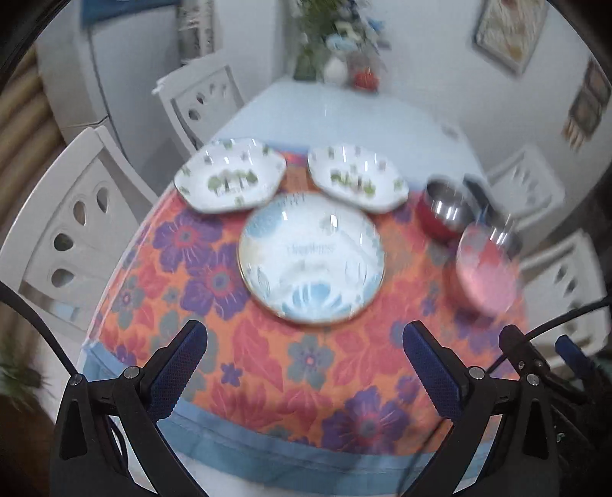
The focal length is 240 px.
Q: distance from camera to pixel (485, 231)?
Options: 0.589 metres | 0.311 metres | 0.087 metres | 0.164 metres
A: 0.311 metres
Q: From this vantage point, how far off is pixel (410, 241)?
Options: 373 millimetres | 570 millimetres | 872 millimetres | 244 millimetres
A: 373 millimetres
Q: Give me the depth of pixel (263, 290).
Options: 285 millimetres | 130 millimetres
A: 285 millimetres
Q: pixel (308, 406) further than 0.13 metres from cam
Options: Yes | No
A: Yes
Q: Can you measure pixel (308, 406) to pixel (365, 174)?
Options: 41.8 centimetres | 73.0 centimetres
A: 41.8 centimetres
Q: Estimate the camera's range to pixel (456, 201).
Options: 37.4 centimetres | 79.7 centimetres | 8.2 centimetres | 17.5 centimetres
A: 37.4 centimetres
